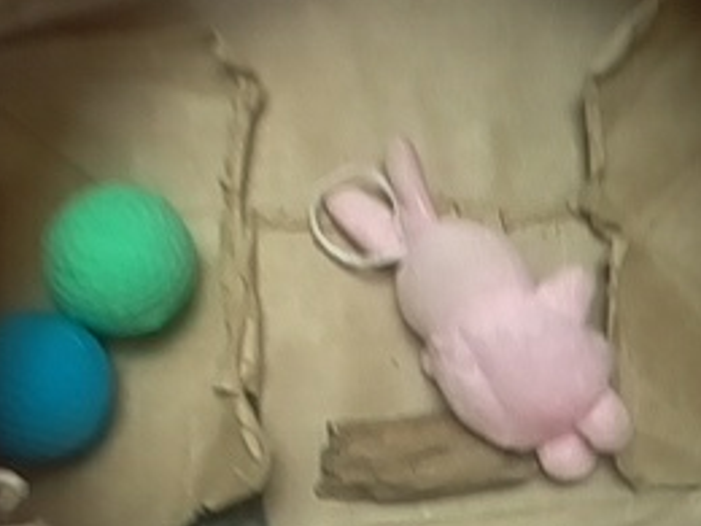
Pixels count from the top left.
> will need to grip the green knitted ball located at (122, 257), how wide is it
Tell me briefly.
3.9 cm
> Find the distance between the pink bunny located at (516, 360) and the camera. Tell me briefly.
Roughly 22.7 cm.
